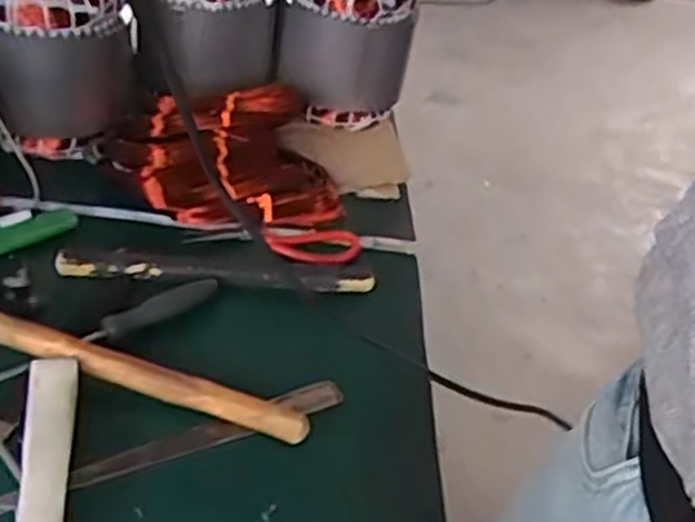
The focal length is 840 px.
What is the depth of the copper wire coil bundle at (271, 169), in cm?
82.4
